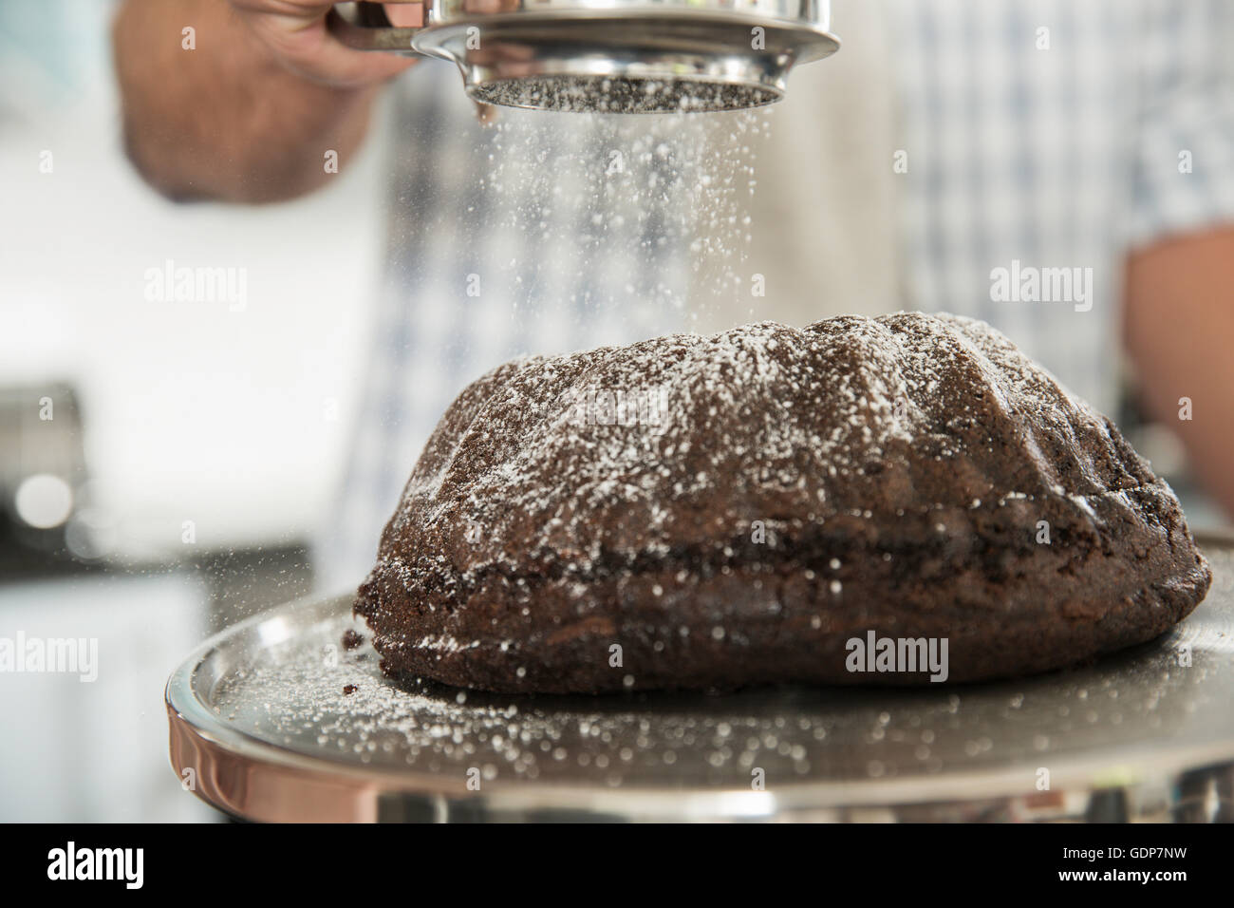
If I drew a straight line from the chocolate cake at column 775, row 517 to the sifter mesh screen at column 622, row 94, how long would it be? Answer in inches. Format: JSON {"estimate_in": 5.1}
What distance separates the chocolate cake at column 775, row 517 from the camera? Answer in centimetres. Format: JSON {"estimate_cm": 47.1}
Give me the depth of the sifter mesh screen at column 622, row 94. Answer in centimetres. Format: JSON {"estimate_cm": 49.0}
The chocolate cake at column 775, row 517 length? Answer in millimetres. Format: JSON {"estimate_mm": 225}
